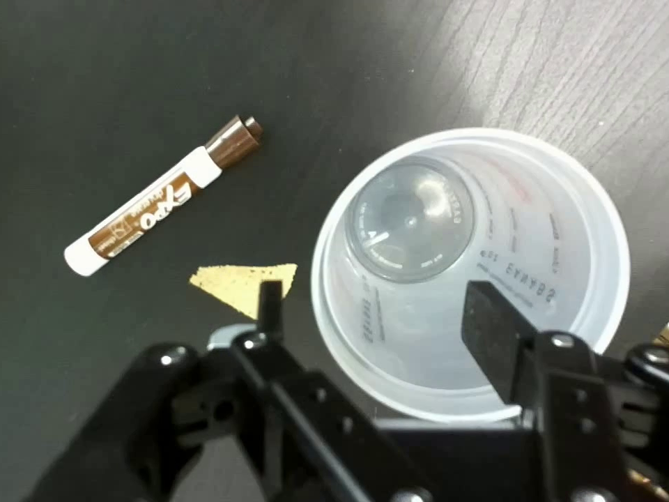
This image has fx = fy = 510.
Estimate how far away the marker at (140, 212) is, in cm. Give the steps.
Actual size ≈ 12.3 cm
Edges: (71, 267), (257, 123)
Size in pixels = √((257 - 71)² + (267 - 123)²) = 235 px
Distance = focal length × actual size / size in pixels = 510 × 12.3 / 235 = 26.7 cm
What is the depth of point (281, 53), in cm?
24.9
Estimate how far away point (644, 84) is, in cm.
23.9
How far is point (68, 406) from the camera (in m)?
0.31
